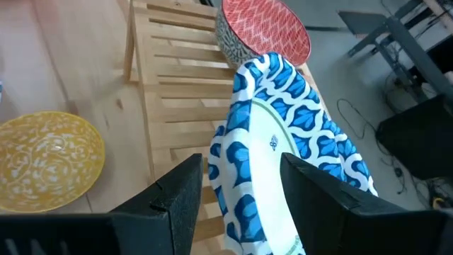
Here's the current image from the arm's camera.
tip-to-red leaf-patterned bowl near (x=260, y=28) offset: 0.031 m right, then 0.071 m up, then 0.230 m forward
the yellow bowl near (x=52, y=149) distance from viewpoint: 0.316 m
the yellow bowl near (x=52, y=149) L/R of the fingertips: left
